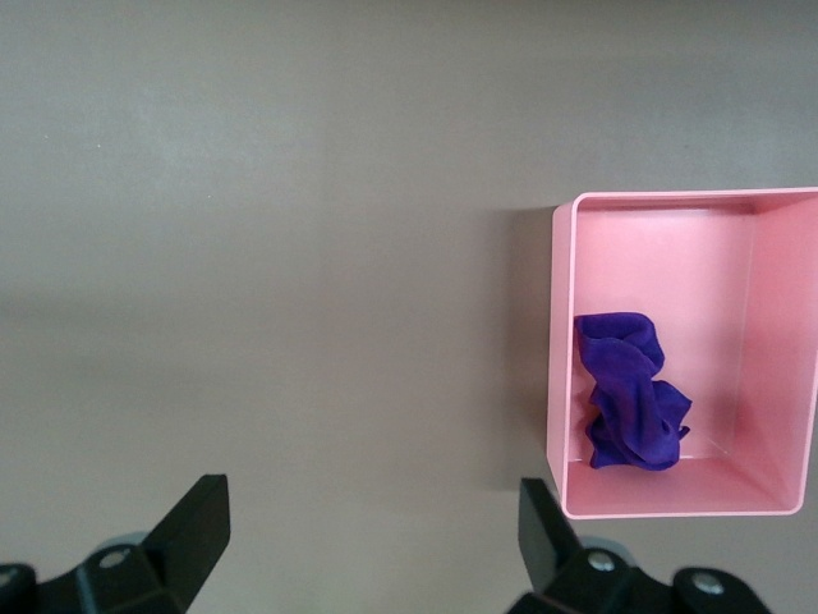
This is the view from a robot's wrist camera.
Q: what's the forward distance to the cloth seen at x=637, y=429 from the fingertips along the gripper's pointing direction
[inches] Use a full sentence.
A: The remaining forward travel before the fingers are even with the cloth seen at x=637, y=429 is 13.2 inches.
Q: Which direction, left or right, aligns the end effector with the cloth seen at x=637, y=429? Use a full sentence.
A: To bring the tool in line with the cloth seen at x=637, y=429, nudge it right.
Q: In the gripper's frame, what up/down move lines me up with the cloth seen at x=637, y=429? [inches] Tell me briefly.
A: You'd move 4.1 inches down.
